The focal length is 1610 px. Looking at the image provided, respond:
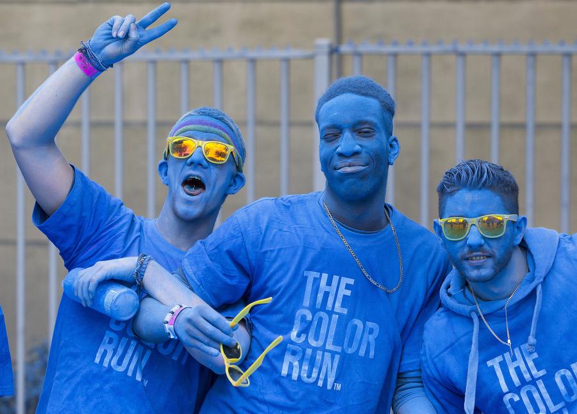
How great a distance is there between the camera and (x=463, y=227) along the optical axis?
473cm

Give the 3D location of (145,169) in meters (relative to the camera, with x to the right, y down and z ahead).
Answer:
(-0.97, -0.26, 10.96)

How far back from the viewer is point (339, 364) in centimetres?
493

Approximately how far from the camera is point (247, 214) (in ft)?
16.9

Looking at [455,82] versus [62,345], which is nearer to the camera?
[62,345]

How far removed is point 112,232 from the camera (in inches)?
212

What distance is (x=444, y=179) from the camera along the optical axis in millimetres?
4957

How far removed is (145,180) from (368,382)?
6.17m

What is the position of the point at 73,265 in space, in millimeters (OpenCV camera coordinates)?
(-721, 197, 5406)

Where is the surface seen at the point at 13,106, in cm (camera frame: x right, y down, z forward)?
(-196, -72, 1152)

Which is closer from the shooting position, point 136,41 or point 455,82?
point 136,41

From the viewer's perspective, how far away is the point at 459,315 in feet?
16.4

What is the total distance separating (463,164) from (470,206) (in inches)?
9.2

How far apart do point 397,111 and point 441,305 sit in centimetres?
547

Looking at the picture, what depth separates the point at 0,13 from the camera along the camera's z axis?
11.5 metres

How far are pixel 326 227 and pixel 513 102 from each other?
18.9ft

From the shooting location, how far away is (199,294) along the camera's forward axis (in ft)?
16.4

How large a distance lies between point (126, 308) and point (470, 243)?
40.6 inches

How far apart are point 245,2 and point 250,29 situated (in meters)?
0.19

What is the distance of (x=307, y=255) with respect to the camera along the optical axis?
16.6 ft

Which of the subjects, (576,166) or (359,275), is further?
(576,166)
